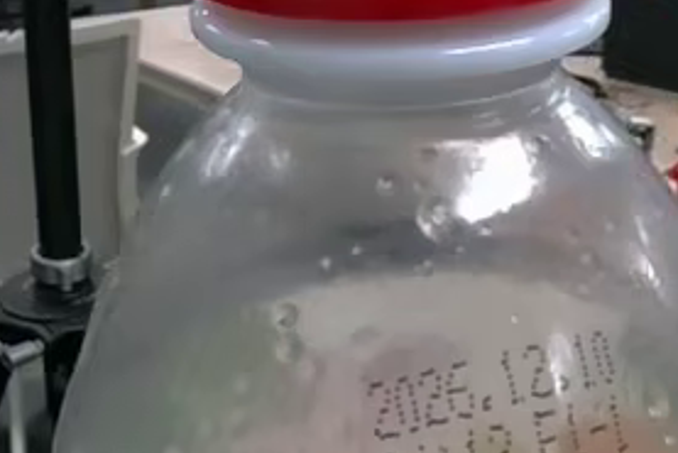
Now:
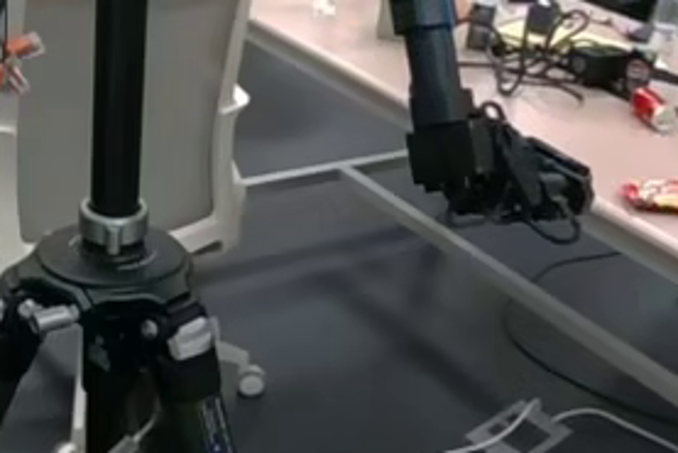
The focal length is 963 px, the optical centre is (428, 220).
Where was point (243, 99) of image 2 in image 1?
[142, 138]
